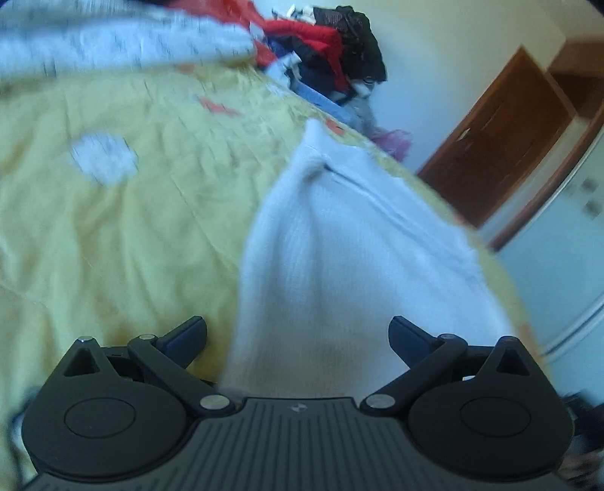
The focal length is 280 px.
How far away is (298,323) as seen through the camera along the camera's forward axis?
0.590 feet

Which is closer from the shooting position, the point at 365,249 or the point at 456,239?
the point at 365,249

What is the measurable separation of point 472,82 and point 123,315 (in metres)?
2.706

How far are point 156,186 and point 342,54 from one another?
1882 millimetres

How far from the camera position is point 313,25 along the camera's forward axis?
1360mm

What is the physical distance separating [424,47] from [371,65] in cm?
56.3

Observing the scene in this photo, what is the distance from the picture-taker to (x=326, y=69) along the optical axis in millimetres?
1474

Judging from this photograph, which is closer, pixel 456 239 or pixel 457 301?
pixel 457 301

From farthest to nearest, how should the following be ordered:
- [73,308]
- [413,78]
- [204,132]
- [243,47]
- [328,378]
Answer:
[413,78], [243,47], [204,132], [328,378], [73,308]

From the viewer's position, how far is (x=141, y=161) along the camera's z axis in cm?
19.1

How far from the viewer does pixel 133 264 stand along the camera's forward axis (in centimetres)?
14.7

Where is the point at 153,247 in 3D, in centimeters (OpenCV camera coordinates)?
(-9.1, -0.3, 16.0)

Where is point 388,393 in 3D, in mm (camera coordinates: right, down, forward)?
(23, 36, 63)

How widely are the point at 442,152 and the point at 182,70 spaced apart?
2.386m

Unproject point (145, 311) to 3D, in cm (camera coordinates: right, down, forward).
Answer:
(-8.4, 3.3, 13.7)

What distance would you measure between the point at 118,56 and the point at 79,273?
0.338m

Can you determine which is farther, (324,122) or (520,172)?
(520,172)

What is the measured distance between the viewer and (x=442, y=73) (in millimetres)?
1787

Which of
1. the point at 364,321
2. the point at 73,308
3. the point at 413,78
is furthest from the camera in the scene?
the point at 413,78

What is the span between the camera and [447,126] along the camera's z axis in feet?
6.685

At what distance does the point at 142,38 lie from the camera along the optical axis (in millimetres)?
284

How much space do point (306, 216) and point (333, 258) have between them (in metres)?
0.044

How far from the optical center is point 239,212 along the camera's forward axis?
22.1 centimetres
